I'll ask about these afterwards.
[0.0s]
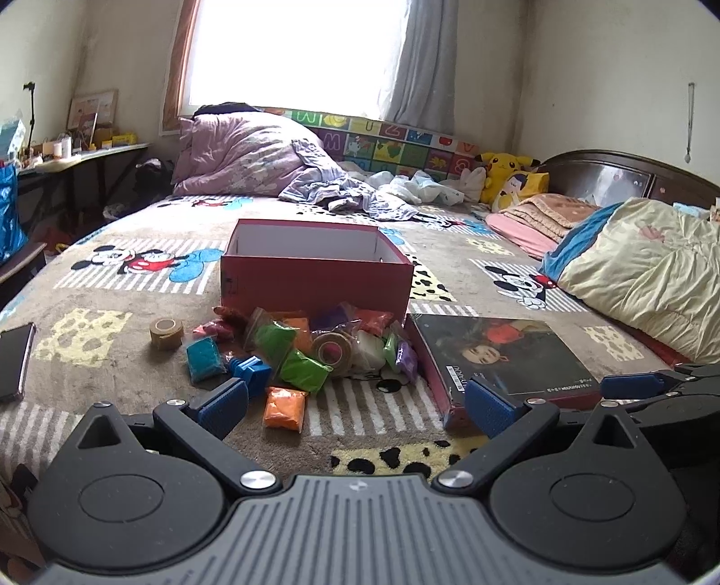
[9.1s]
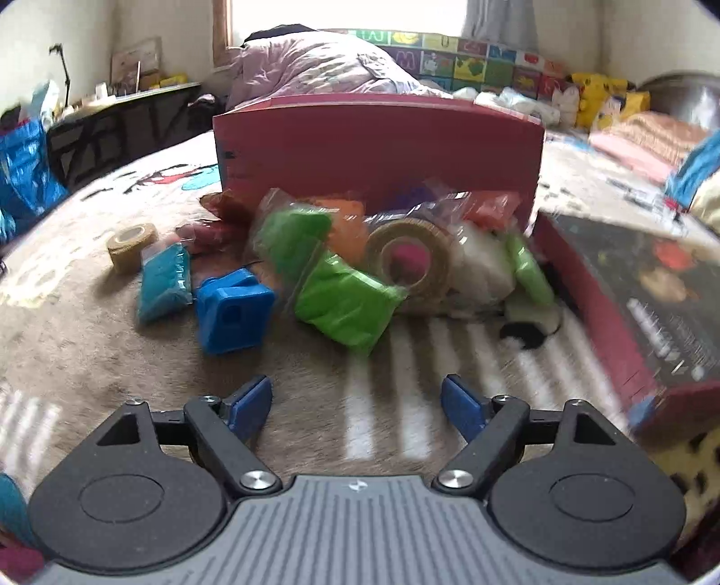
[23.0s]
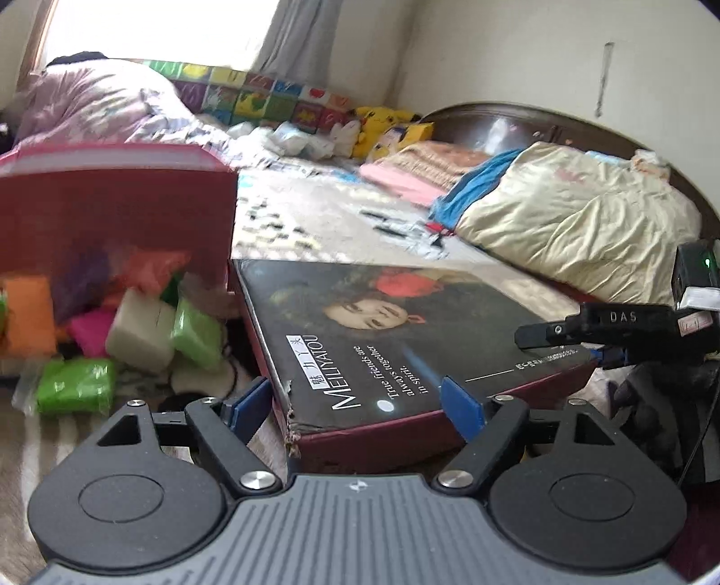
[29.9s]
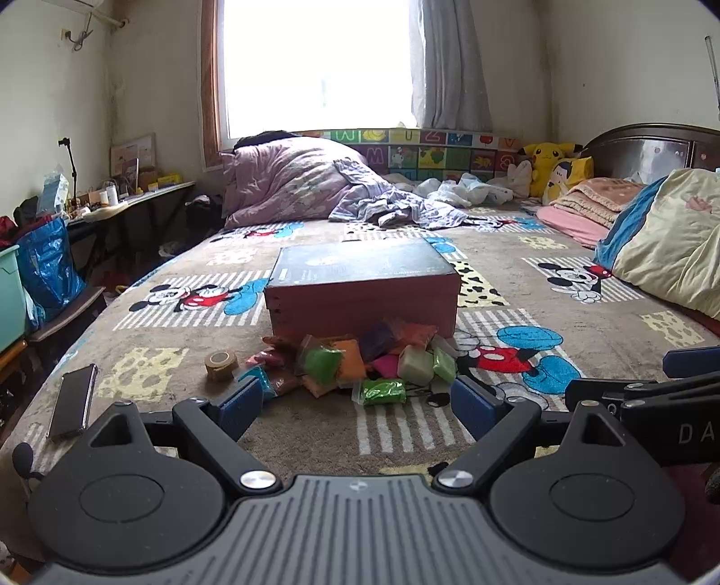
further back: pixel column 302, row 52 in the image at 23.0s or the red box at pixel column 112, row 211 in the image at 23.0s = pixel column 302, row 52 in the image at 23.0s
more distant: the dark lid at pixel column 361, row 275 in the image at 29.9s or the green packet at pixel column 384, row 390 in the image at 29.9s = dark lid
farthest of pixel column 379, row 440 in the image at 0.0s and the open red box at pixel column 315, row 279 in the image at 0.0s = open red box at pixel column 315, row 279 in the image at 0.0s
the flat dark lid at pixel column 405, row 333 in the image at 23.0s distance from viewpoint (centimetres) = 21.9
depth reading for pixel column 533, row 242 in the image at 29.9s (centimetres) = 100.9
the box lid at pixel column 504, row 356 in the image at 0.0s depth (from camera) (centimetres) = 45.6
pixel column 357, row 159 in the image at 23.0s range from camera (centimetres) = 175.9
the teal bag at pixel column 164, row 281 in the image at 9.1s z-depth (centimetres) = 18.9
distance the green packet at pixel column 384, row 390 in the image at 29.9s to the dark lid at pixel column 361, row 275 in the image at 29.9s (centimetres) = 17.1
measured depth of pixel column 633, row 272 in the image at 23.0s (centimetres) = 51.1
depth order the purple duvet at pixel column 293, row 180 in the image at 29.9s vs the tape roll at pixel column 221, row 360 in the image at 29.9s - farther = purple duvet
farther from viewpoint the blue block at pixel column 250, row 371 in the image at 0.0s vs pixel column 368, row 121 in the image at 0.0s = pixel column 368, row 121 in the image at 0.0s
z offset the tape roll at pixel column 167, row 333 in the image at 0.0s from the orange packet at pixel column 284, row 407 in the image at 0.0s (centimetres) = 5.3
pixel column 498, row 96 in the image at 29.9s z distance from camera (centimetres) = 174.3
